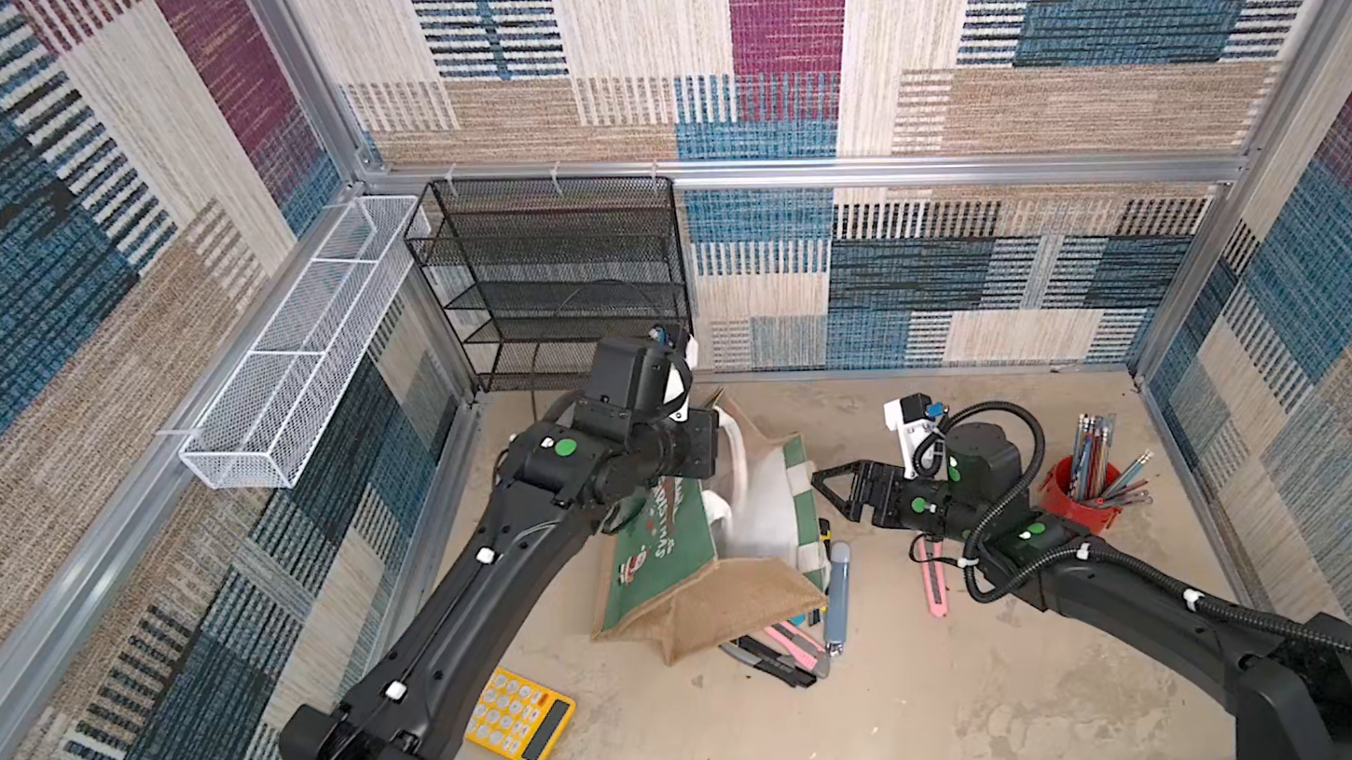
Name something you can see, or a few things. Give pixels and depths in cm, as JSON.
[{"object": "red pencil cup", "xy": [1058, 490], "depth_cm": 93.5}, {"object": "black wire mesh shelf", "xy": [521, 287], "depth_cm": 112.4}, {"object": "pencils in cup", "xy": [1092, 435], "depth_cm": 94.8}]
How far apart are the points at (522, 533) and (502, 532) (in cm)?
1.4
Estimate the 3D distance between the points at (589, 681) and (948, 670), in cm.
45.8
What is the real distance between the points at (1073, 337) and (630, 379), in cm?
92.8
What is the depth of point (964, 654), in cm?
91.3
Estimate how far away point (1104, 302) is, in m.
1.18
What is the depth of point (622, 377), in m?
0.56
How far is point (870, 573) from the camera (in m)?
0.99
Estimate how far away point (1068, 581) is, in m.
0.59
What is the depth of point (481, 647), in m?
0.45
